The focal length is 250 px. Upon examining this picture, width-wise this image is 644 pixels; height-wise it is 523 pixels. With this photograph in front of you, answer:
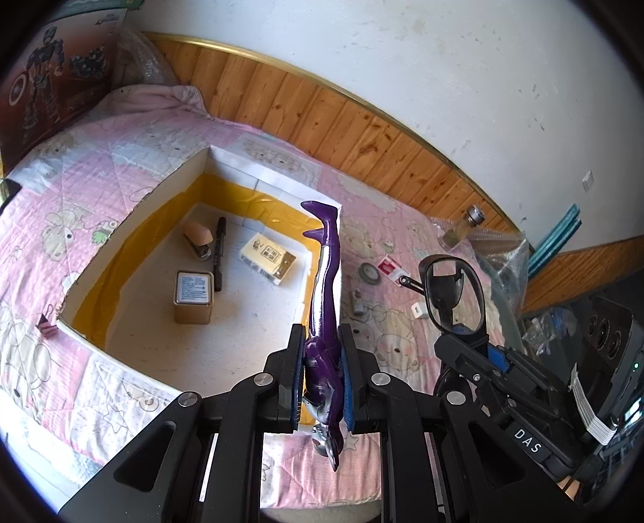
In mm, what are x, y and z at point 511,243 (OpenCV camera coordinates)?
(866, -104, 869)

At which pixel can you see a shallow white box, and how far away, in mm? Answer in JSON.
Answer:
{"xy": [154, 342], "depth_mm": 234}

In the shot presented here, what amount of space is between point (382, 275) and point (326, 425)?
1.446 ft

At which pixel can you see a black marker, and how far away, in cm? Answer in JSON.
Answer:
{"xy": [219, 253], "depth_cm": 33.9}

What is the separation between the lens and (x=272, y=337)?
1.035 feet

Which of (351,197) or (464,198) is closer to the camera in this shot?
(351,197)

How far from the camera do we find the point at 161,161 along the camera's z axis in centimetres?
40.4

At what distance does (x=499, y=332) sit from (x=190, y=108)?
3.907 feet

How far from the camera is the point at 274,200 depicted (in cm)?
36.4

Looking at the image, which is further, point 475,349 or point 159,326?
point 159,326

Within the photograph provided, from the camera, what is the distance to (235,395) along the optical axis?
6.9 cm

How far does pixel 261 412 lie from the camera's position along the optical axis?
0.222 feet

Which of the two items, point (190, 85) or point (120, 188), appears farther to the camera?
point (190, 85)

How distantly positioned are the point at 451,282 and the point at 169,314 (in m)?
0.304

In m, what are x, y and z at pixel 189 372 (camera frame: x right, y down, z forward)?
(-0.146, 0.120, 0.236)

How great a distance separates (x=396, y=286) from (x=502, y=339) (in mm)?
494

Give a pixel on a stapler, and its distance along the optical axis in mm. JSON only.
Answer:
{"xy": [198, 239], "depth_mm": 311}

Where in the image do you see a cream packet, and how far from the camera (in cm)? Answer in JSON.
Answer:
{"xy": [267, 259], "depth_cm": 35.9}

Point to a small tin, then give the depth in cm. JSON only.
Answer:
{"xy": [194, 295], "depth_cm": 24.7}

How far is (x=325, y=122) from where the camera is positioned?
62.8 centimetres

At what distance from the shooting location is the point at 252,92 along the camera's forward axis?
55.7 cm

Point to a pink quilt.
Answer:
[80, 161]

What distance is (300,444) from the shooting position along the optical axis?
238 mm
